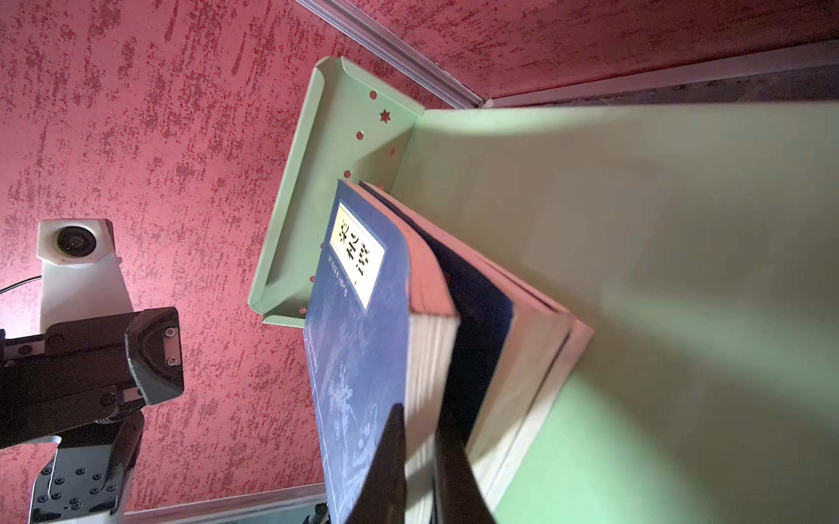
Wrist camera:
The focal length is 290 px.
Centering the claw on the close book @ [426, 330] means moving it 0.3 cm right and 3.6 cm up.
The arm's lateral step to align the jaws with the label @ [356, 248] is 3.2 cm left.
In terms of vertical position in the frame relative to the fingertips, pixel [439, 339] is further up.
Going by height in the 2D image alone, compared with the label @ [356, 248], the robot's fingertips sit lower.
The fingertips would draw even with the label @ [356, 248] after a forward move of 8.1 cm.
